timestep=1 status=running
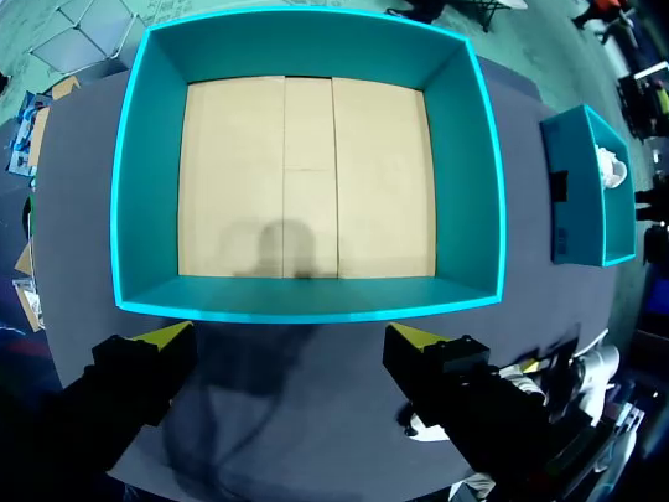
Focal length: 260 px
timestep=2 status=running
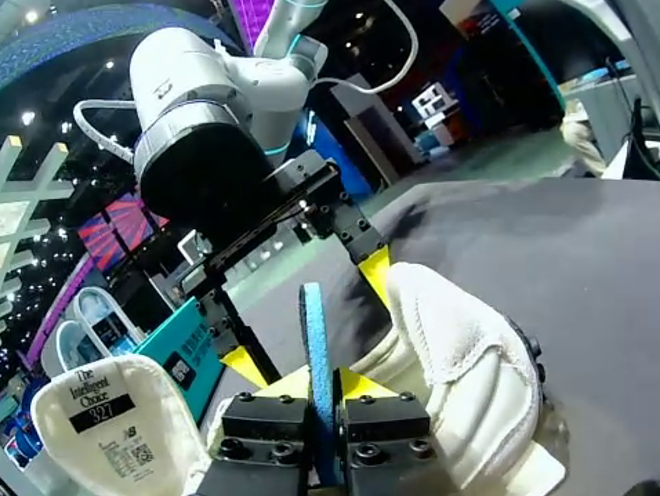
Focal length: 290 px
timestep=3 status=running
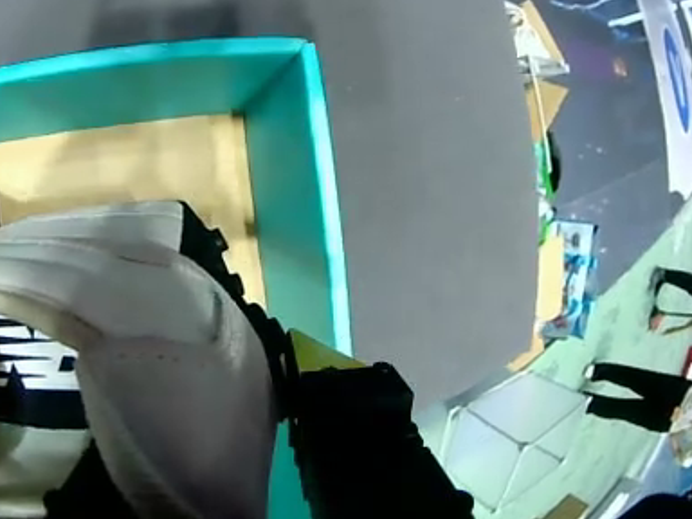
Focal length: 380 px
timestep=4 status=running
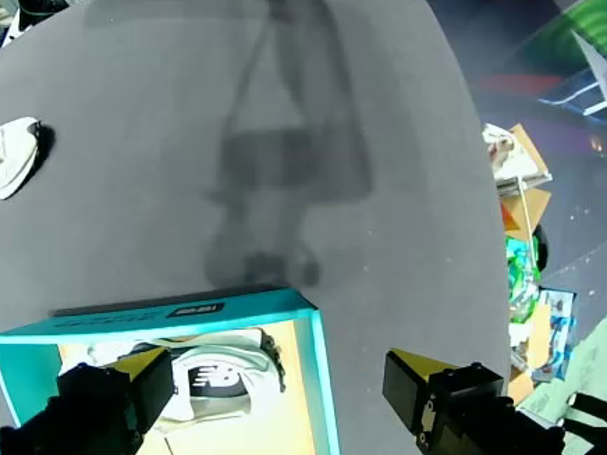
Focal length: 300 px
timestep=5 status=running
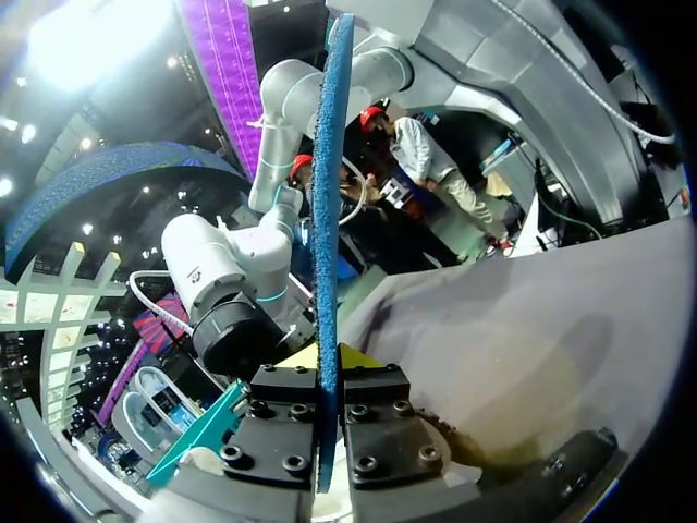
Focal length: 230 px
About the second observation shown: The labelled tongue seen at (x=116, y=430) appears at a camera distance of 8.9 centimetres.
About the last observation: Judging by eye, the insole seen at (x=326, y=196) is 7.2 centimetres from the camera.
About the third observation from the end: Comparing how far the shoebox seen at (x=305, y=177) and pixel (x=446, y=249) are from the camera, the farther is pixel (x=446, y=249).
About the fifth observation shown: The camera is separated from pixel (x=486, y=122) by 79.5 centimetres.
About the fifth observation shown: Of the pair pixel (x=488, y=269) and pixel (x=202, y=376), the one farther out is pixel (x=202, y=376).
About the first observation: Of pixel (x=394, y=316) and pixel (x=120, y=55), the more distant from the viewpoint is pixel (x=120, y=55).
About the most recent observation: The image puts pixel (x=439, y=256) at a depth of 199.3 centimetres.
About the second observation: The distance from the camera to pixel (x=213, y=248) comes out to 18.8 centimetres.
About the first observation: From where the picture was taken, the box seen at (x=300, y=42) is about 23.0 centimetres away.
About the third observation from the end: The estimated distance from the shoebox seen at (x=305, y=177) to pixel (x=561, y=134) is 201.7 centimetres.
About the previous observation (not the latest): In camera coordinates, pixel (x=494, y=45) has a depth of 164.4 centimetres.
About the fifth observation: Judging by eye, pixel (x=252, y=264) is 34.1 centimetres from the camera.
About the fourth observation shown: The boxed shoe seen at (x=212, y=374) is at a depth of 28.8 centimetres.
